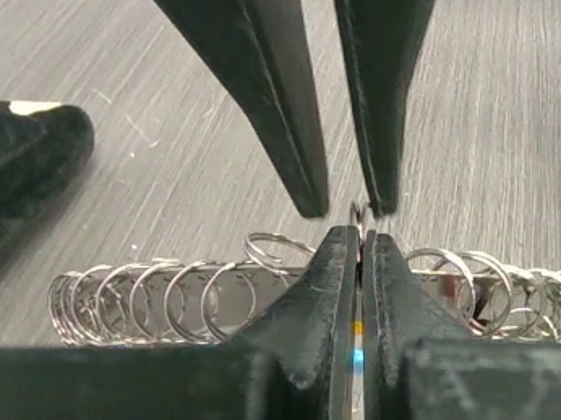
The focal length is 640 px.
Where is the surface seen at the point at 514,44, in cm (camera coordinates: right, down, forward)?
(20.3, -14.4, 52.4)

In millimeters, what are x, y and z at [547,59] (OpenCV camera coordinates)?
(225, -128, 508)

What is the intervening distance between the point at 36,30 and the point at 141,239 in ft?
0.96

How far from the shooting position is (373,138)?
0.13m

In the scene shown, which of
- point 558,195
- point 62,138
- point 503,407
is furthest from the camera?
point 62,138

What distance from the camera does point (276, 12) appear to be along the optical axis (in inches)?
4.83

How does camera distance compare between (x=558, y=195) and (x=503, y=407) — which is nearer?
(x=503, y=407)

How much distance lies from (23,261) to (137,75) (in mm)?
193

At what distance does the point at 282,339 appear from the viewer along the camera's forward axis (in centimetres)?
8.4

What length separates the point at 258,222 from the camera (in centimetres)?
43.3

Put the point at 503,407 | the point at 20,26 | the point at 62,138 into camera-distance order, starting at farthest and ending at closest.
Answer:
the point at 20,26, the point at 62,138, the point at 503,407

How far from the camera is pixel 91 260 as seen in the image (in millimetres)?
431

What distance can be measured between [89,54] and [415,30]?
1.706 feet

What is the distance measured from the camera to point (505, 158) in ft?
1.45

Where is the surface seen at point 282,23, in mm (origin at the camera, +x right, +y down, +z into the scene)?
(1, -38, 128)

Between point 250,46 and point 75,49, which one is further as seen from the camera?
point 75,49

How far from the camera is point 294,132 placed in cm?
13.1

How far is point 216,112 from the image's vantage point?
51.1 cm

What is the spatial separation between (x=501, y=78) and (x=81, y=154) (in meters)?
0.33

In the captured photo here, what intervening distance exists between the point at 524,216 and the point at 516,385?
0.40 m

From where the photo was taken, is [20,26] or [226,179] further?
[20,26]

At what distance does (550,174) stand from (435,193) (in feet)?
0.28

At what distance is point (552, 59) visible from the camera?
507mm
